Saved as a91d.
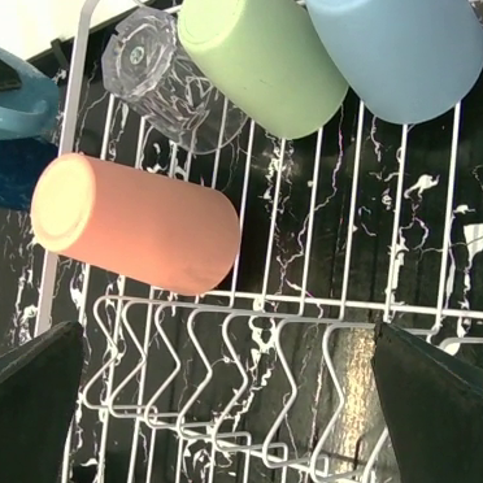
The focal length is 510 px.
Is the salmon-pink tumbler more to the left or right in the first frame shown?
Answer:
Left.
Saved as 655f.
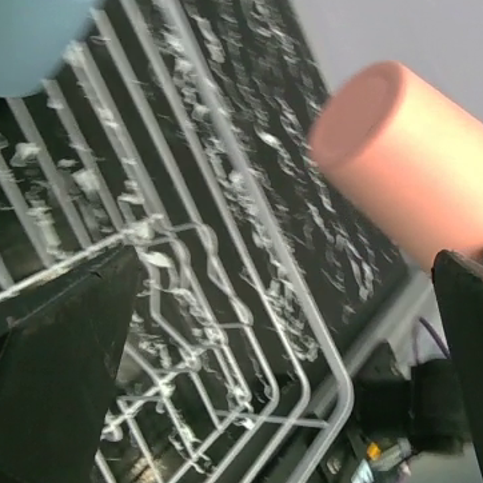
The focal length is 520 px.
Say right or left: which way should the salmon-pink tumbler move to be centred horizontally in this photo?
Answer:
Left.
